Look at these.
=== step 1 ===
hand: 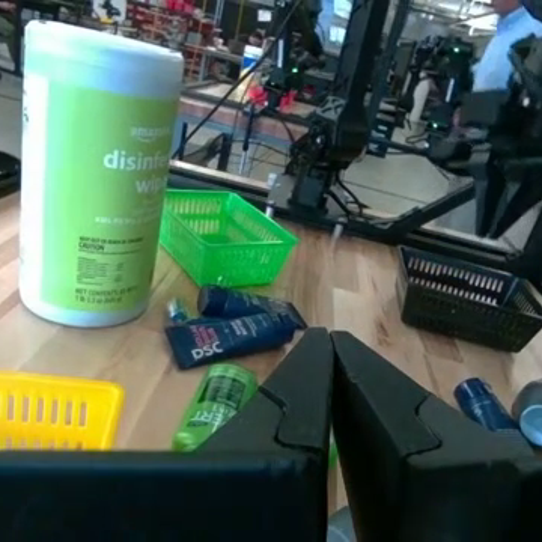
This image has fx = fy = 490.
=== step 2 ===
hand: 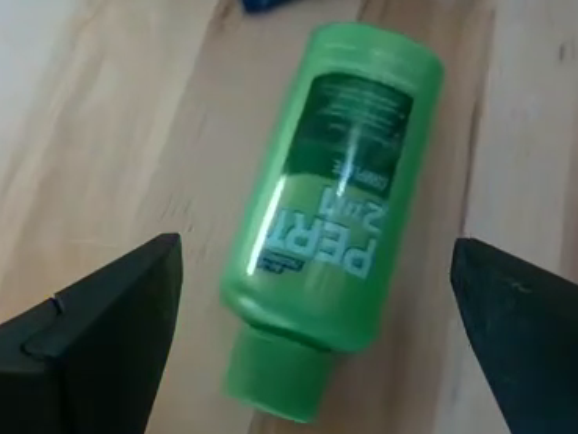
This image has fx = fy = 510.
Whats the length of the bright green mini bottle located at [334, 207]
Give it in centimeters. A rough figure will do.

10

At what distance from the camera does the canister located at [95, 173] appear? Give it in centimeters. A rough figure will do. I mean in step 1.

34

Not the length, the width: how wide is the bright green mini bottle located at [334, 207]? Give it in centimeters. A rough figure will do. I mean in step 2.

4

